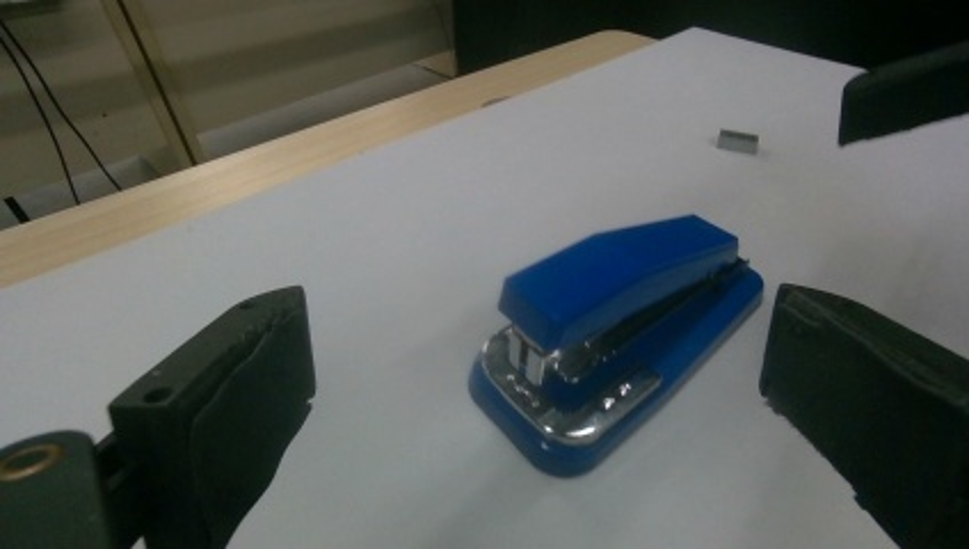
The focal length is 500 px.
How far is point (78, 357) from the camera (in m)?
0.197
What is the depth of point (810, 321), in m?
0.074
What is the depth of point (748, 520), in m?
0.150
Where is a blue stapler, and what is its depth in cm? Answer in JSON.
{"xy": [627, 305], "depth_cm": 15.4}
